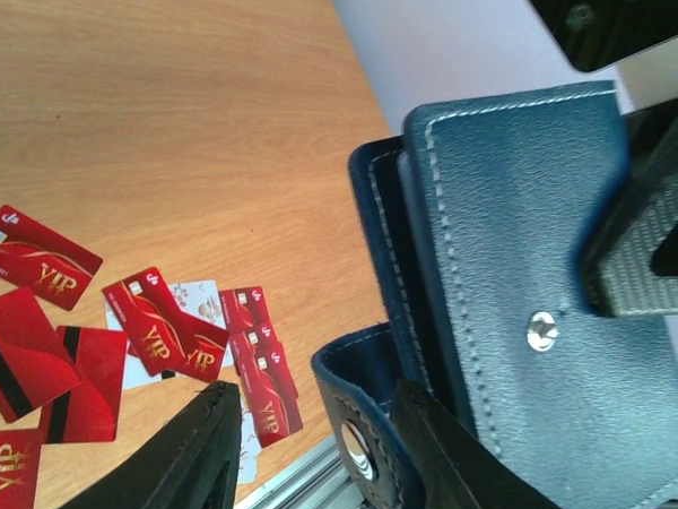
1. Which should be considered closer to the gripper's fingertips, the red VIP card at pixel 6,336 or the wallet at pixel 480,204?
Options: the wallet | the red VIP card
the wallet
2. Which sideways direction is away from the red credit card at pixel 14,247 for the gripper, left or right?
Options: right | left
right
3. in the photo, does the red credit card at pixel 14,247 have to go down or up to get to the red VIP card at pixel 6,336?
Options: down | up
down
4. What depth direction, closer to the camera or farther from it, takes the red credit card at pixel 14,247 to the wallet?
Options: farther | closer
closer
